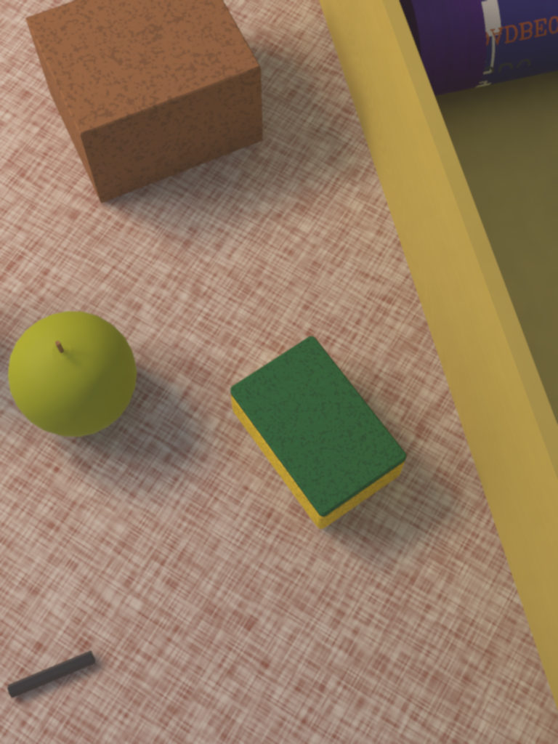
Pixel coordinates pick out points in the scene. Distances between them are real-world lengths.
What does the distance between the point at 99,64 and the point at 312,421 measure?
23.8 centimetres

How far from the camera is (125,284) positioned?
606 mm

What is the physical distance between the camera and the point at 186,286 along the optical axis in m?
0.606

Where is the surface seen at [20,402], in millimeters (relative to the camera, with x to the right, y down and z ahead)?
(-135, 16, 531)

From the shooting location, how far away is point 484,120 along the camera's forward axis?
647 mm

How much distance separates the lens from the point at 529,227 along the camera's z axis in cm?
61.7

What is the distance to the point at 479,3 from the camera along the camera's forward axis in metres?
0.590

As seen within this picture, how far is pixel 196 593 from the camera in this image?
537 millimetres

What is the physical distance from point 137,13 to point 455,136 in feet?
0.686

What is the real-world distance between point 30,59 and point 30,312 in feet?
0.608

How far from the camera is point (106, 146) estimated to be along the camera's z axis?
22.83 inches

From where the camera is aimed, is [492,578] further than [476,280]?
Yes

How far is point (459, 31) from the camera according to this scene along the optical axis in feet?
1.940

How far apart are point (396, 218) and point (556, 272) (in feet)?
0.331

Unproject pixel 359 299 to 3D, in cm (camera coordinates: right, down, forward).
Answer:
(4.8, -4.3, 60.2)

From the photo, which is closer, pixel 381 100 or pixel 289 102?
pixel 381 100

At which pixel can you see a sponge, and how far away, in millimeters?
(317, 431), 535 millimeters

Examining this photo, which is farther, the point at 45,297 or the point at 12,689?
the point at 45,297
